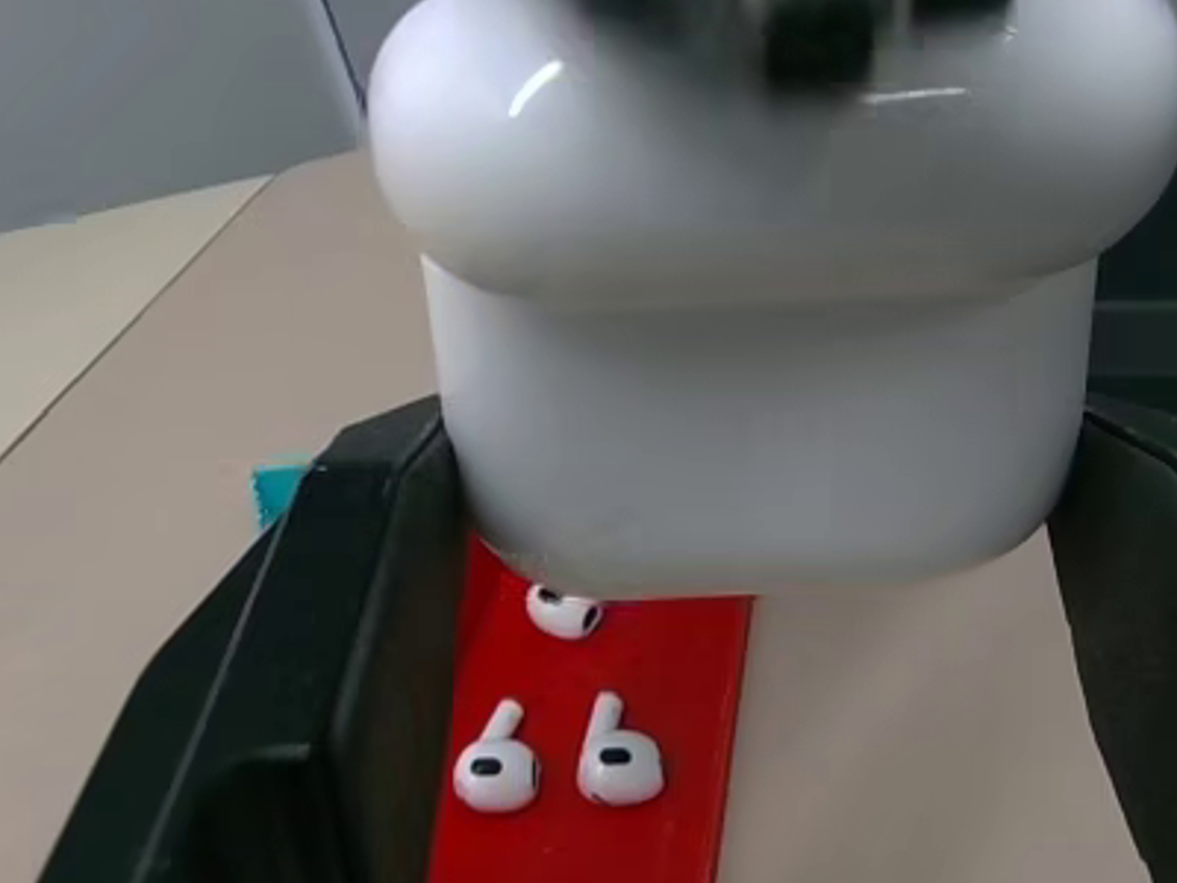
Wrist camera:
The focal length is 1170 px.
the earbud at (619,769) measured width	1.5 centimetres
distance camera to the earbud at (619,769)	23.1 centimetres
